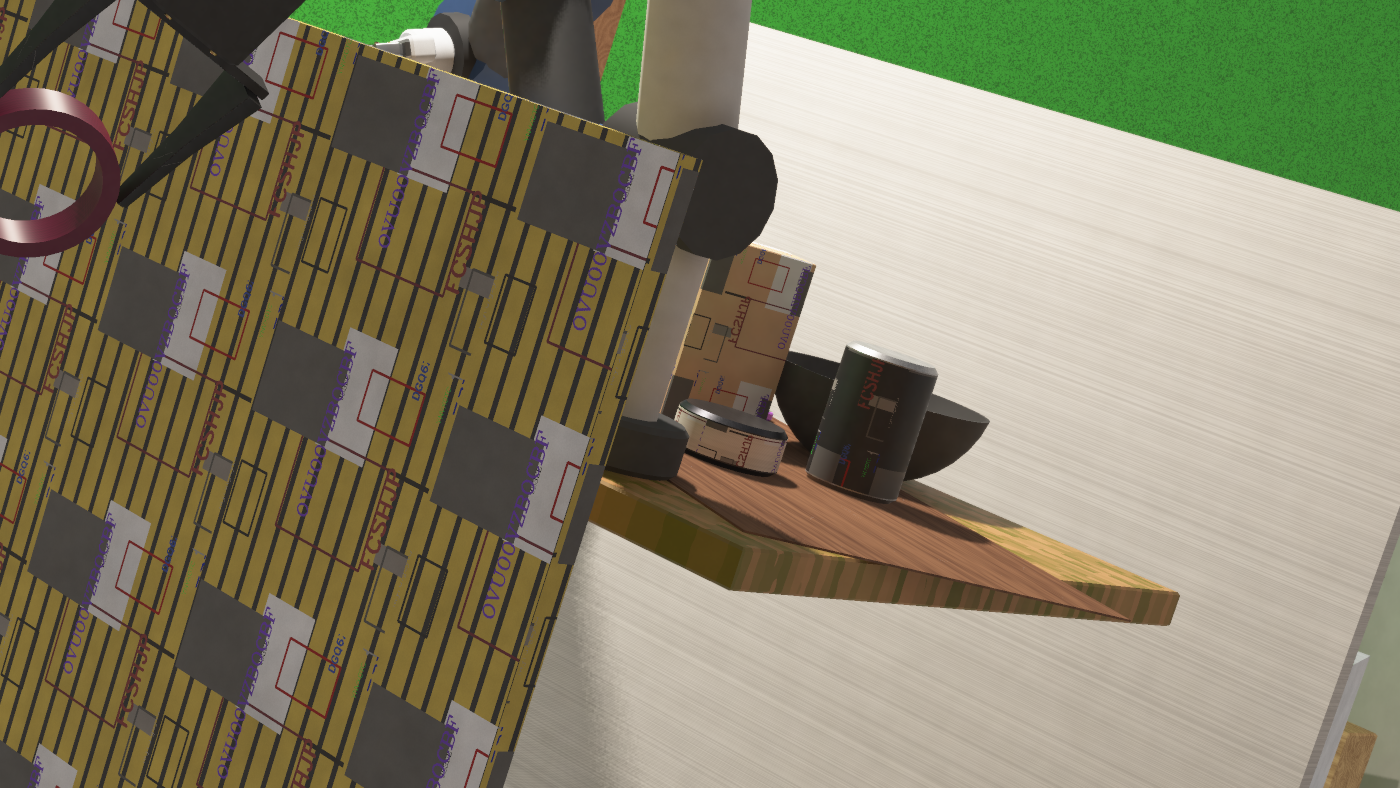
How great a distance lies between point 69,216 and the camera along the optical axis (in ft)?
4.66

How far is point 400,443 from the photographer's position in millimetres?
1479

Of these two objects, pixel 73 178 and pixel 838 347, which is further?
pixel 838 347

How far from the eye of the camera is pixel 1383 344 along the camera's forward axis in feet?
7.23

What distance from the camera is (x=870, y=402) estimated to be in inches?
74.25

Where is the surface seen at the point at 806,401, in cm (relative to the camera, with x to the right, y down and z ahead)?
(8.6, 0.6, 201.8)

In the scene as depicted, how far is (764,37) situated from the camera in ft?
8.83

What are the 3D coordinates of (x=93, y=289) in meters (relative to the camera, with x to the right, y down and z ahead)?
(-0.407, -0.070, 1.683)

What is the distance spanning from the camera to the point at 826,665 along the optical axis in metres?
2.55

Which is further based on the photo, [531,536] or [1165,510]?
[1165,510]

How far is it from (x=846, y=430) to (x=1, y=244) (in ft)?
2.33

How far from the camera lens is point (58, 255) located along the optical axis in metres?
1.71

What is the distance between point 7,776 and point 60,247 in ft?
1.46

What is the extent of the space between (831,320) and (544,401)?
3.956ft

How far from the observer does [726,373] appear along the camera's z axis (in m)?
2.01

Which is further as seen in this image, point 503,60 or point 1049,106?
point 1049,106

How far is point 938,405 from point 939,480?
1.133 feet
